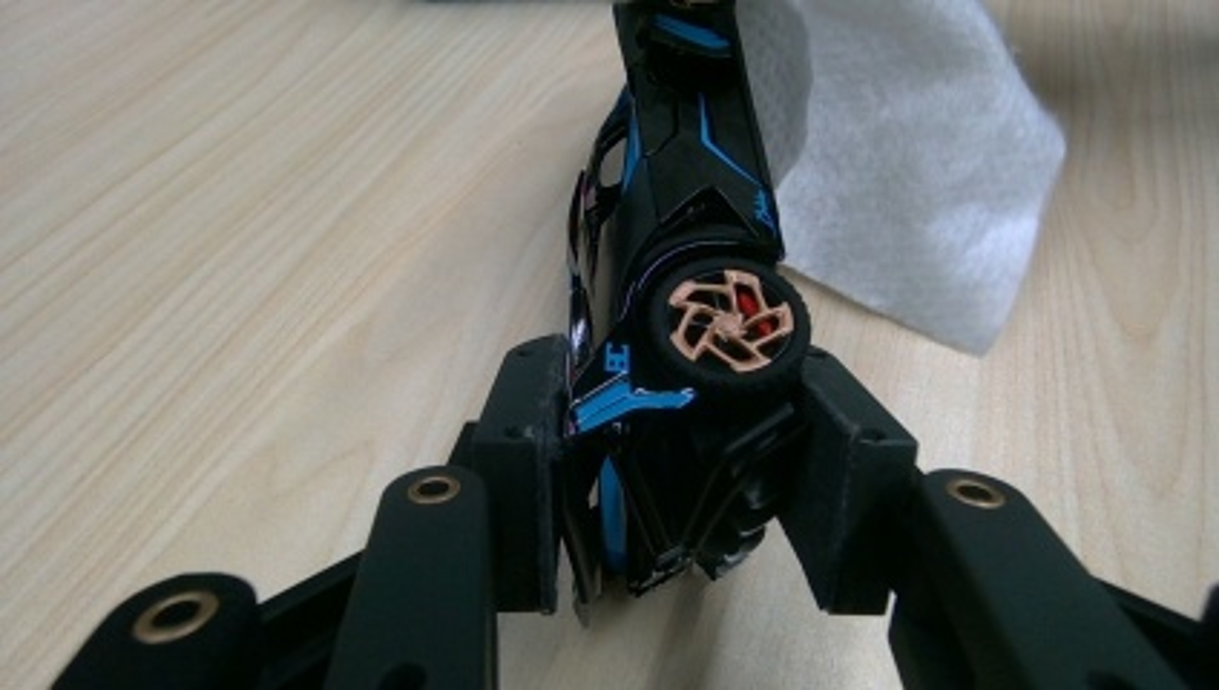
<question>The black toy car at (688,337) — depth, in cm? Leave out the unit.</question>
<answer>7.4</answer>
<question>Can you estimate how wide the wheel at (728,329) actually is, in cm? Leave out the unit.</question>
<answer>1.9</answer>
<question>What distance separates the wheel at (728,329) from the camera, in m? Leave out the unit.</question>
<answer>0.072</answer>
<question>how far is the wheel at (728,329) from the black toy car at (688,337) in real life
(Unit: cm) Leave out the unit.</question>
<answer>0.5</answer>
